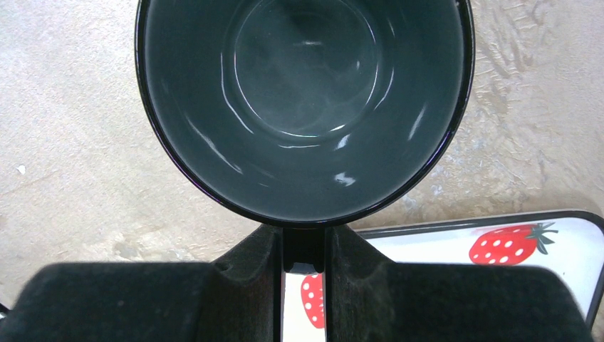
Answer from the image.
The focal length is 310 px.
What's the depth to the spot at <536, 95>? 8 inches
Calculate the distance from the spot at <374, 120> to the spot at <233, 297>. 5 inches
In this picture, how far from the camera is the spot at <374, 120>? 5 inches
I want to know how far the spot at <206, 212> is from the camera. 8 inches
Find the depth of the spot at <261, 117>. 6 inches
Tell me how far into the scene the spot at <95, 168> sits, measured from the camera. 8 inches
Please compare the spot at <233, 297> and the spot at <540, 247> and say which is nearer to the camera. The spot at <233, 297>
